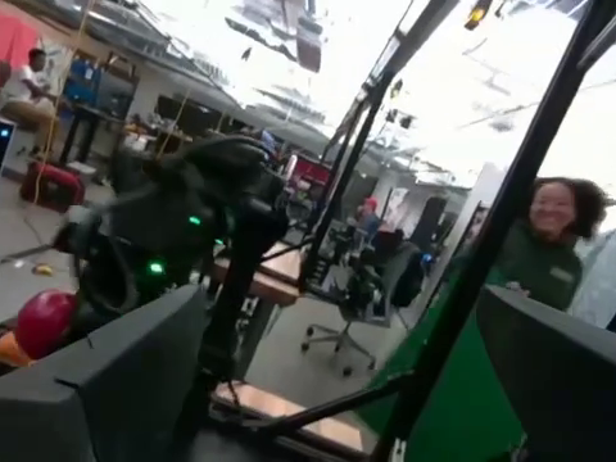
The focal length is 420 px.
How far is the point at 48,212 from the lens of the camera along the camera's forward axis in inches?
157.38

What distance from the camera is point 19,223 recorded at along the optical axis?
11.382 feet

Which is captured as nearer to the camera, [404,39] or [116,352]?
[116,352]

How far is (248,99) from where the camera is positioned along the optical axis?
5.04 m

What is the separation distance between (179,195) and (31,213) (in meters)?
4.23

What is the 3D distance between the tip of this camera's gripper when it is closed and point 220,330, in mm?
651

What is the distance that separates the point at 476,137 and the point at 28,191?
15.987 feet

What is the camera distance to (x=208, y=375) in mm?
750

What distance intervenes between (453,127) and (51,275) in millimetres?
4354

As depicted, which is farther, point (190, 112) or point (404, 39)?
point (190, 112)

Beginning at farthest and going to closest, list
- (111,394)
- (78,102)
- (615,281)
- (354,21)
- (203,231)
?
(78,102)
(354,21)
(615,281)
(203,231)
(111,394)

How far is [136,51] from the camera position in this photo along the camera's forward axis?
16.159 ft

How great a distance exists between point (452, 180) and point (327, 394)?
3268mm

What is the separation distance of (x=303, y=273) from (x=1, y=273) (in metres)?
2.05

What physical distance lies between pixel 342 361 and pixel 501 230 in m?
2.85

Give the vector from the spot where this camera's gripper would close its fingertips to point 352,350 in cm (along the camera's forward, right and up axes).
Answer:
(350.1, 37.5, -102.4)

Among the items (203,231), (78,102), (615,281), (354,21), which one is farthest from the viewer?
(78,102)

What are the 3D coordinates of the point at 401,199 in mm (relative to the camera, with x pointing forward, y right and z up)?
(5070, 1132, 383)

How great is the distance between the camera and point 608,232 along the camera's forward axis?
264.0cm

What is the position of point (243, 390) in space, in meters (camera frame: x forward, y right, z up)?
(0.844, -0.132, -0.326)

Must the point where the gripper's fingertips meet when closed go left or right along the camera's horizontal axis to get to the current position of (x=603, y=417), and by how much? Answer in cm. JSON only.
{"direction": "right", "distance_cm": 3.8}

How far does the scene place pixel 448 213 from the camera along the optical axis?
4.77m

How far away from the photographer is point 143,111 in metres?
5.06

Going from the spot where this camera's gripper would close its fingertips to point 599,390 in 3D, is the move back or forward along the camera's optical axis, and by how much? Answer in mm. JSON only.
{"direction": "back", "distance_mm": 41}

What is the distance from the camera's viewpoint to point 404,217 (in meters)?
5.04

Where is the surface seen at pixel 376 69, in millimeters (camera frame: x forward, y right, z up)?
(3415, 564, 1322)

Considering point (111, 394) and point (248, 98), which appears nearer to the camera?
point (111, 394)
